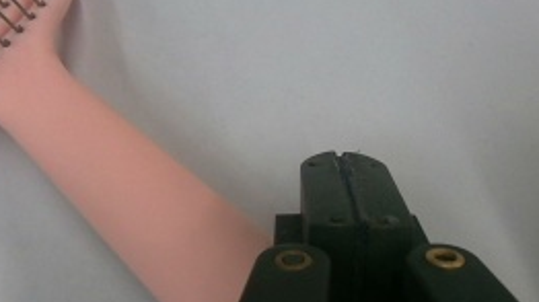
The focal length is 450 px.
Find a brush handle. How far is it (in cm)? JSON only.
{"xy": [182, 237], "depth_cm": 9.8}
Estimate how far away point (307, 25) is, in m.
0.139
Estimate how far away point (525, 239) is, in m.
0.126
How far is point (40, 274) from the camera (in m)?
0.120
